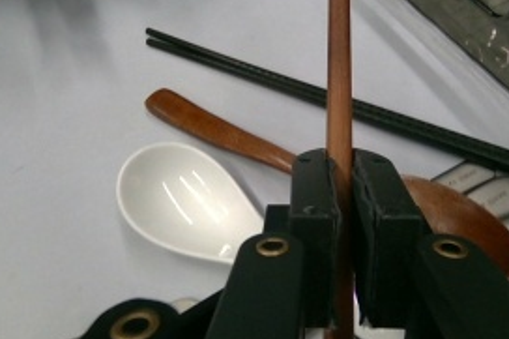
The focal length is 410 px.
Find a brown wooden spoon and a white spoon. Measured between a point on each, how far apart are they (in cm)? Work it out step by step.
Brown wooden spoon: at (455, 216), depth ≈ 14.3 cm
White spoon: at (186, 205), depth ≈ 16.9 cm
Gap in the image plane ≈ 10.2 cm
Depth gap = 16.9 - 14.3 = 2.6 cm
Total distance = √(gap in the image plane² + depth gap²) = √(10.2² + 2.6²) = 10.5 cm
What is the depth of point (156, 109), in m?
0.209
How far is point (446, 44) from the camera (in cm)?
22.0
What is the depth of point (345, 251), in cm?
8.7
